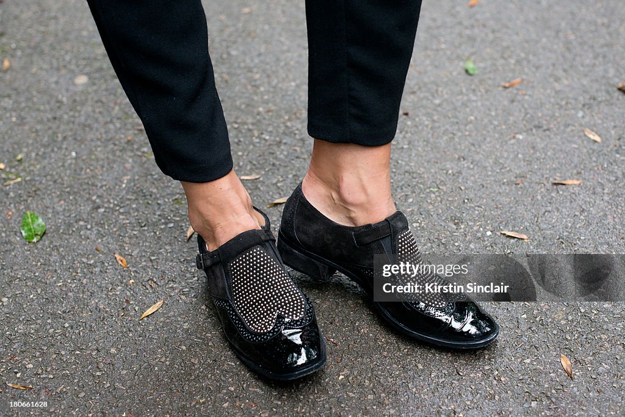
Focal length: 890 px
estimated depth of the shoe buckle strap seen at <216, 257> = 79.5 cm
